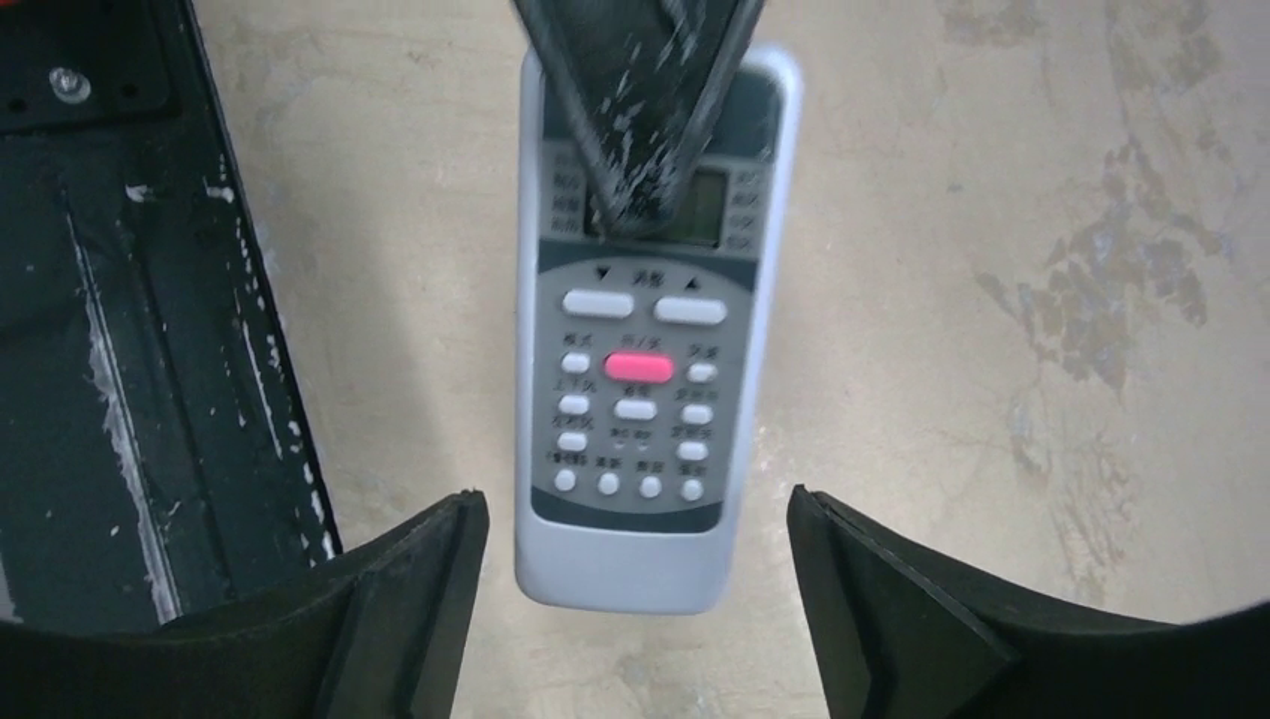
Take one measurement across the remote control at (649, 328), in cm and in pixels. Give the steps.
Real size ≈ 5.2 cm
Endpoints: (519, 326), (766, 330)
Size in pixels = √((766 − 519)² + (330 − 326)²) = 247 px
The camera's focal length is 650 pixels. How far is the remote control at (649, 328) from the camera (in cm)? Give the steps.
Distance = focal length × real size / size in pixels = 650 × 5.2 / 247 = 13.7 cm
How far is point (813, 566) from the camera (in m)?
0.120
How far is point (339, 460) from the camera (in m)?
0.286
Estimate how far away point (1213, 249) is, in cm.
42.7
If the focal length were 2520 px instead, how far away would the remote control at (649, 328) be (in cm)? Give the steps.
Distance = focal length × real size / size in pixels = 2520 × 5.2 / 247 = 53.1 cm
